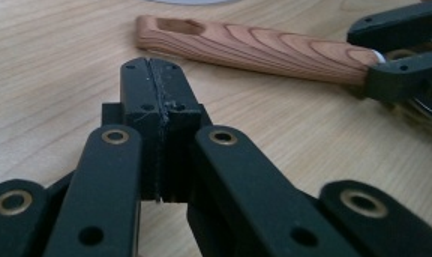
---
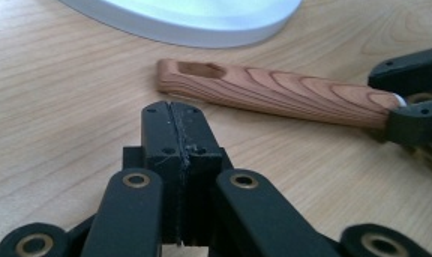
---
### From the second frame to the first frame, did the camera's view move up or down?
down

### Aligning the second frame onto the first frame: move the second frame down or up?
up

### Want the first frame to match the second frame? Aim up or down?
up

